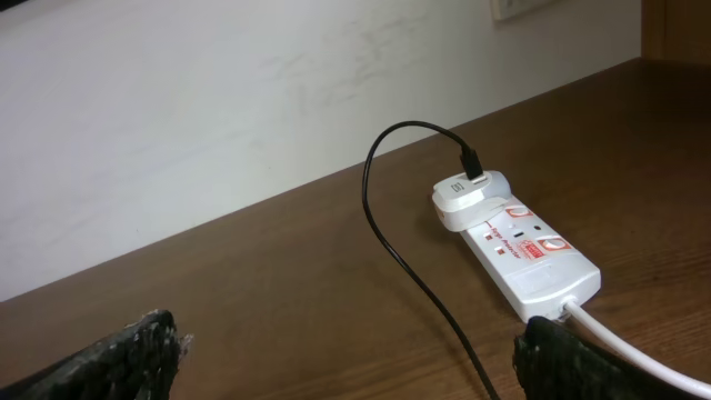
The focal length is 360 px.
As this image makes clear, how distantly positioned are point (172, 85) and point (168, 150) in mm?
106

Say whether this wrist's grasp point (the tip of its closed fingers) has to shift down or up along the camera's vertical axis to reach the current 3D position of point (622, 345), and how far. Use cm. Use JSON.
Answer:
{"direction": "down", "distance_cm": 5.4}

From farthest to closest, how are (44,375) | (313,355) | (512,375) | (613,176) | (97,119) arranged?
(97,119)
(613,176)
(313,355)
(512,375)
(44,375)

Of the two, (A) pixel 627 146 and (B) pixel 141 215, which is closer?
(A) pixel 627 146

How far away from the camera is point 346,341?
31.4cm

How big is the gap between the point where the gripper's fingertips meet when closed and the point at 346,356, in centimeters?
22.7

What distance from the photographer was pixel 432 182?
49.4cm

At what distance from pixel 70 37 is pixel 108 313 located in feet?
1.273

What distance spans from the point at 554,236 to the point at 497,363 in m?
0.120

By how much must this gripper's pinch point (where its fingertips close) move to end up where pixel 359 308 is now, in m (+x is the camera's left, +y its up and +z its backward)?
(-0.007, -0.069, -0.248)

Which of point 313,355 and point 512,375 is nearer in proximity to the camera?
point 512,375

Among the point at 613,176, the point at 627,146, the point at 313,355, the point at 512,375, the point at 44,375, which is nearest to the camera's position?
the point at 44,375

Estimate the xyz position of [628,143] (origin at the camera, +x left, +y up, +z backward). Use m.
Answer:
(-0.323, 0.064, -0.417)

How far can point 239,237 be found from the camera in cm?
55.4

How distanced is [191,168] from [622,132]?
62.3cm

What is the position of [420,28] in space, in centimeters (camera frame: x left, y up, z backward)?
(-10.5, 26.3, -55.4)

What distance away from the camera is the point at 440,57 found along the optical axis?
0.576 metres

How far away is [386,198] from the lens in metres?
0.502

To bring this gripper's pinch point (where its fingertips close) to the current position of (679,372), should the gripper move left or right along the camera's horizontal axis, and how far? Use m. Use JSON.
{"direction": "right", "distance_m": 0.192}

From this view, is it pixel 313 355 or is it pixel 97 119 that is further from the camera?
pixel 97 119

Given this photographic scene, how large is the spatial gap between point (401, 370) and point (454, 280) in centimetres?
9.9

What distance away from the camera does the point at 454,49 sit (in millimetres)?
573

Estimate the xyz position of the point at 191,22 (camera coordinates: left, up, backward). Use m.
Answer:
(0.229, 0.251, -0.509)

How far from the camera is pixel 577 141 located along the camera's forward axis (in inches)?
18.02

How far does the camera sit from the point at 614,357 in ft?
0.229

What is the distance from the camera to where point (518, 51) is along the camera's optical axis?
1.932 feet

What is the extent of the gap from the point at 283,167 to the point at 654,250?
501 mm
